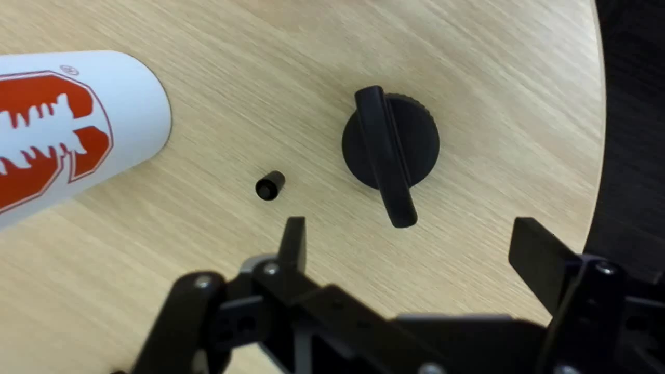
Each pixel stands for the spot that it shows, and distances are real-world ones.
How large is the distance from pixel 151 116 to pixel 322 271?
0.18m

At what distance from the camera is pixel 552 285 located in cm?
13.0

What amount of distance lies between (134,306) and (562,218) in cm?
40.2

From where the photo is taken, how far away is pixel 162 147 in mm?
312

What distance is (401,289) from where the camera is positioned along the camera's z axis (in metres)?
0.33

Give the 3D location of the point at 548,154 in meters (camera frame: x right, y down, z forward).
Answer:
(0.149, -0.024, 0.266)

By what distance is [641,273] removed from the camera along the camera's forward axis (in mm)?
1052

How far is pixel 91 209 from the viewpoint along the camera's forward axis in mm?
354

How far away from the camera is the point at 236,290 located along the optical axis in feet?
0.37

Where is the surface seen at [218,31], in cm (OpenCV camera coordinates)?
(-8.4, -11.3, 27.4)

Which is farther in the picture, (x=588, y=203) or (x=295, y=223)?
(x=588, y=203)

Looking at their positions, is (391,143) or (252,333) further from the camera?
(391,143)

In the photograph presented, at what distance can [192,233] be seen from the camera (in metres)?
0.34

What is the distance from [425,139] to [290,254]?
160 mm

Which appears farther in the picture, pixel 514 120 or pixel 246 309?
pixel 514 120

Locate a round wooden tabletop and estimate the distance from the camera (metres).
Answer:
(494, 78), 0.254 metres

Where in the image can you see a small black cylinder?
(269,185)

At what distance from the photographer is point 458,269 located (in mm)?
312

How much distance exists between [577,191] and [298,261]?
23.6 cm
